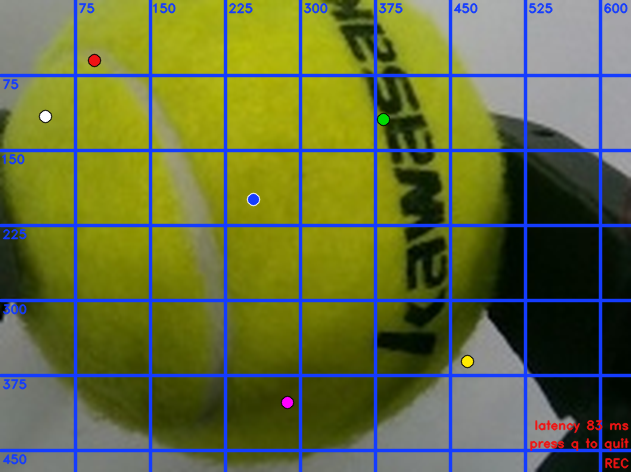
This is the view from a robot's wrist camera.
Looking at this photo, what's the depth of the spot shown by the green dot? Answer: 2.4 inches
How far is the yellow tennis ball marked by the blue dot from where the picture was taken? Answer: 2.3 inches
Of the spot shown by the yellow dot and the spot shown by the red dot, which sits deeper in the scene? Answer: the spot shown by the yellow dot
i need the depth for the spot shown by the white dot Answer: 2.5 inches
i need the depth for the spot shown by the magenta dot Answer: 2.6 inches
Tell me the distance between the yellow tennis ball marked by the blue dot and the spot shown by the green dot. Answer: 0.6 inches
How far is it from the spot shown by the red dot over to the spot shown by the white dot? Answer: 0.3 inches
